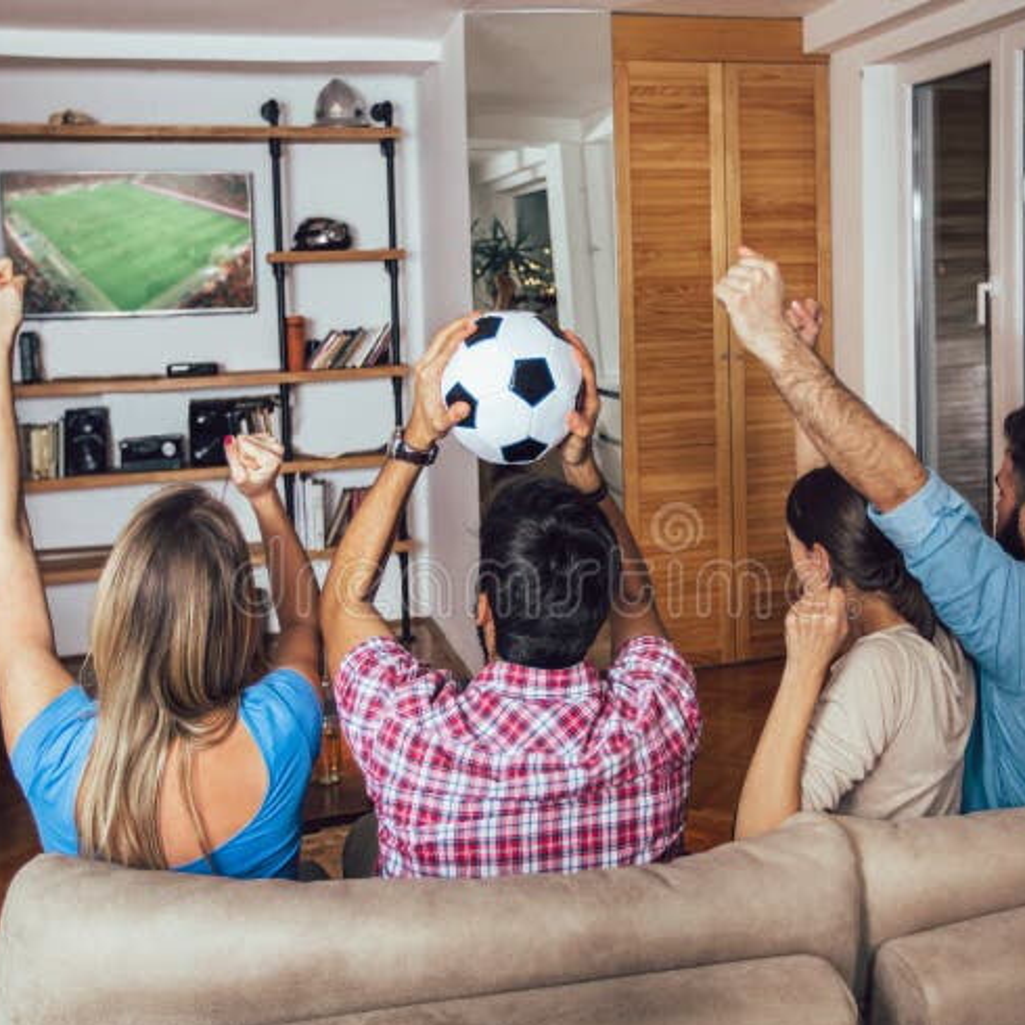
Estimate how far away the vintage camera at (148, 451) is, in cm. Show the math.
Opposite edges: (118, 456), (187, 450)
Physical size ≈ 26.4 cm
Size in the image = √((187 − 118)² + (456 − 450)²) = 69 px
Focal length ≈ 1400 px
Distance from the camera = focal length × physical size / size in the image = 1400 × 26.4 / 69 = 535.7 cm
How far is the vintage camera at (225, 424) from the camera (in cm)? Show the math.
Opposite edges: (187, 431), (275, 431)
Physical size ≈ 34.3 cm
Size in the image = 275 − 187 = 88 px
Distance from the camera = focal length × physical size / size in the image = 1400 × 34.3 / 88 = 545.7 cm
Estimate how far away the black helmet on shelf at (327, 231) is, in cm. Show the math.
Opposite edges: (293, 234), (354, 234)
Physical size ≈ 23.6 cm
Size in the image = 354 − 293 = 61 px
Distance from the camera = focal length × physical size / size in the image = 1400 × 23.6 / 61 = 541.6 cm
